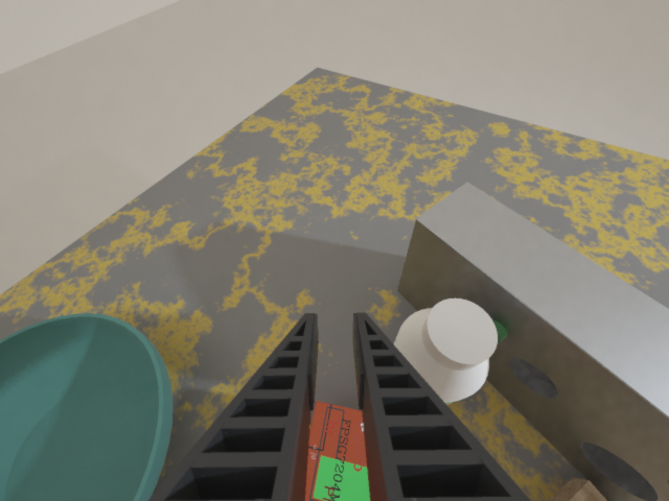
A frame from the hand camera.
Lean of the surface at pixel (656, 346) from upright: 90°
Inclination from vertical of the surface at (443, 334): 90°
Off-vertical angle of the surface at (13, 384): 43°
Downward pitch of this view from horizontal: 56°
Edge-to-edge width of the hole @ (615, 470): 32 mm
